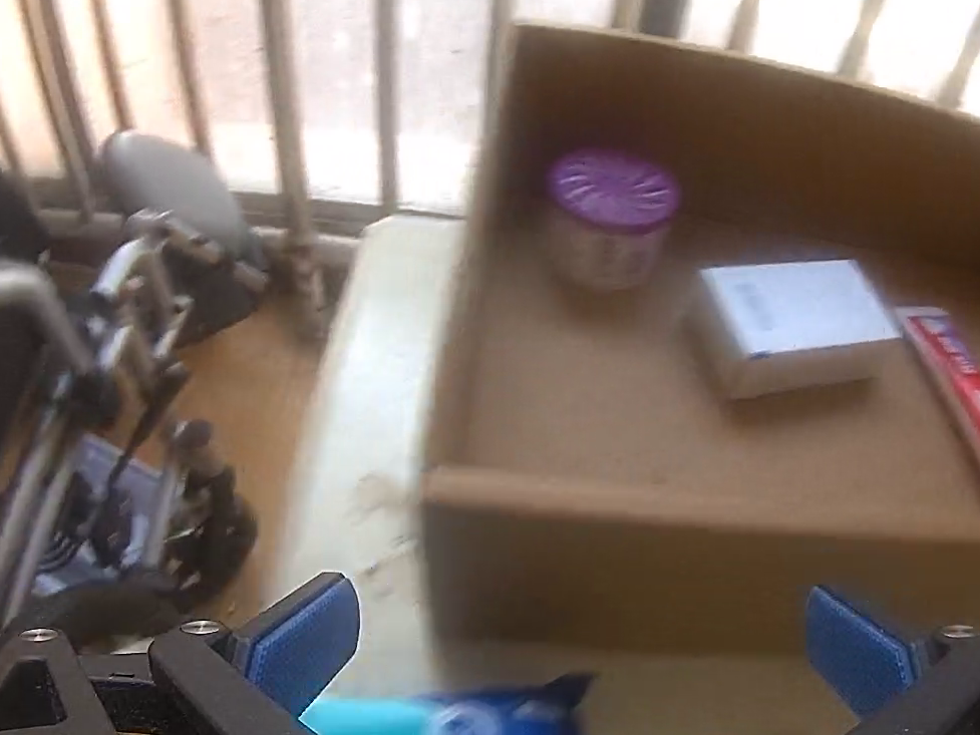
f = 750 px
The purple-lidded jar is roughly six centimetres across.
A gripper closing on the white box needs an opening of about six centimetres.
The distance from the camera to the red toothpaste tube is thirty-six centimetres.
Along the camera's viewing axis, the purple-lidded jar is thirty-five centimetres out.
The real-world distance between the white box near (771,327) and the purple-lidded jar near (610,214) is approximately nine centimetres.
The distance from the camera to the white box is thirty-three centimetres.
